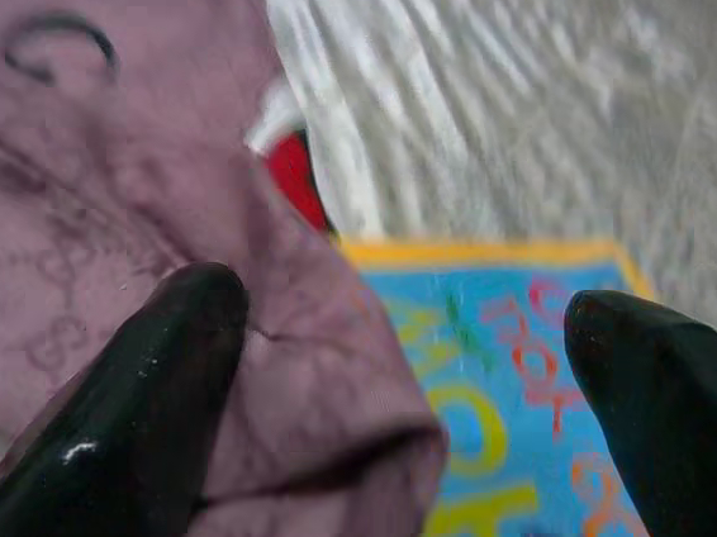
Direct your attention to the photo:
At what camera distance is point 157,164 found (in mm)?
151

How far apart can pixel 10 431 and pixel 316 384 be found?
5.2 centimetres

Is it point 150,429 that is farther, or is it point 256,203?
point 256,203

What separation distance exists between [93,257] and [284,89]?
136 mm

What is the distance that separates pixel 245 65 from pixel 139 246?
12.6 centimetres

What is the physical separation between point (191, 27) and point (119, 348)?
0.19 m

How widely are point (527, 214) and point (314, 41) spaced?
158mm

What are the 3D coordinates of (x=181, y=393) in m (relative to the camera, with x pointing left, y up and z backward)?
(0.024, -0.017, -0.071)

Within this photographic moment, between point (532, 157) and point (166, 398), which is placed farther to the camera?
point (532, 157)

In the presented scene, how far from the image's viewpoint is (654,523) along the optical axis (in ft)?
0.24

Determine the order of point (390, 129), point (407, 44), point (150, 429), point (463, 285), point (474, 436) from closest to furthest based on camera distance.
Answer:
point (150, 429)
point (474, 436)
point (463, 285)
point (390, 129)
point (407, 44)

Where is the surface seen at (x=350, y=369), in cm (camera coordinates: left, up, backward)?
(0.2, -2.1, -10.6)

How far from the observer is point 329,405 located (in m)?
0.10

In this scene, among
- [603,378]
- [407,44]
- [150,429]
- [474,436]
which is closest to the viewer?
[150,429]

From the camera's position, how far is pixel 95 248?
10.9 centimetres

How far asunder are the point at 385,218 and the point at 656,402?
0.15 m

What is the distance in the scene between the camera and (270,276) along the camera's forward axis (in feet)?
0.43

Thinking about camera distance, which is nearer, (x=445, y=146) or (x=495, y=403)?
(x=495, y=403)

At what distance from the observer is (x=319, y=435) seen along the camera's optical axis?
0.09 metres

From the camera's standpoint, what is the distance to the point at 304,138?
0.666ft

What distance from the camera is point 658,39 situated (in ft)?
1.39

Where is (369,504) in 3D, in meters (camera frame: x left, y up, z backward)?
(-0.002, -0.045, -0.098)

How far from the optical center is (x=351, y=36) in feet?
1.01
